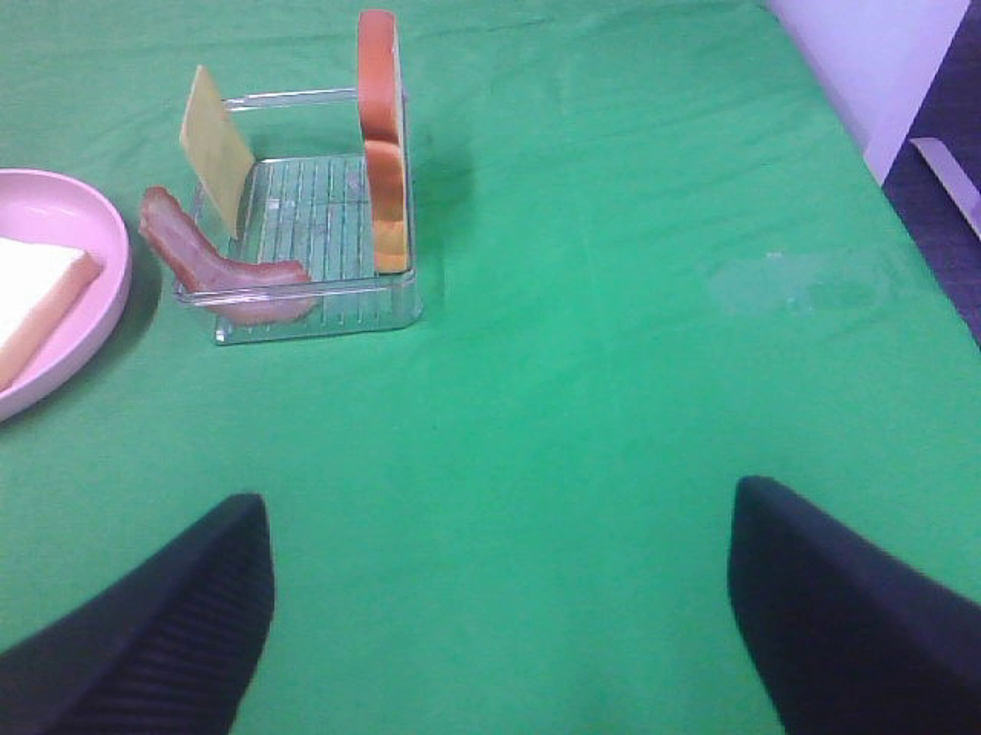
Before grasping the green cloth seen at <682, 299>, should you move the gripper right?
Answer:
Yes.
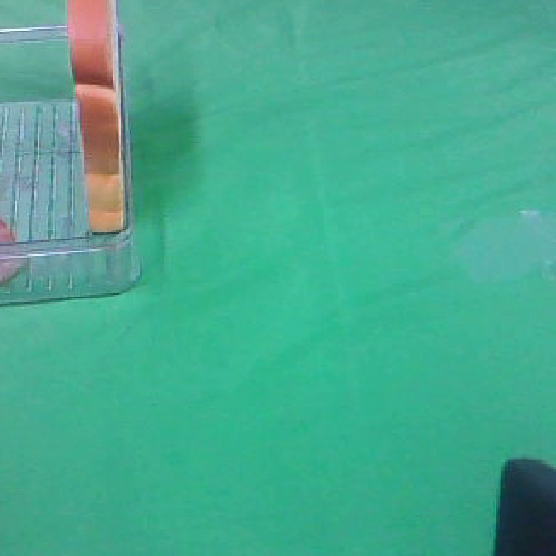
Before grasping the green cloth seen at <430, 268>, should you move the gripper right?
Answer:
Yes.
